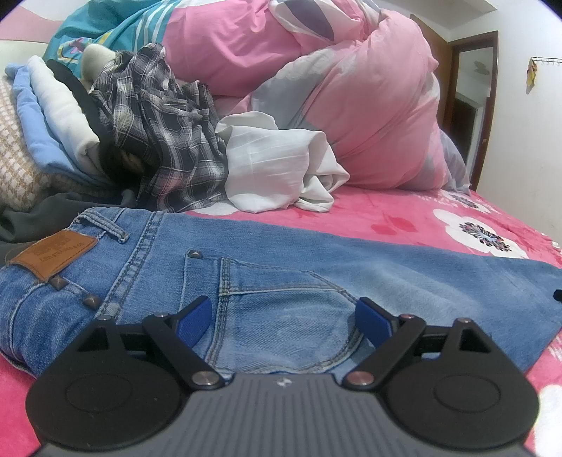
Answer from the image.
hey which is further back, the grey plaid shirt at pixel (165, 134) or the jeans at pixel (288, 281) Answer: The grey plaid shirt.
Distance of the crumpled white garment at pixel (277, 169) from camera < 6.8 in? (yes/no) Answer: No.
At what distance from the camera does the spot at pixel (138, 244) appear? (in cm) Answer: 16.8 cm.
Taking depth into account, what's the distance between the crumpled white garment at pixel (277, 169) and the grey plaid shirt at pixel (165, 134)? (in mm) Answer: 162 mm.
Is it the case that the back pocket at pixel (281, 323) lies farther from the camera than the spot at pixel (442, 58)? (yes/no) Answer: No.
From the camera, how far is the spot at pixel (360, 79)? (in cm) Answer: 38.9 cm.
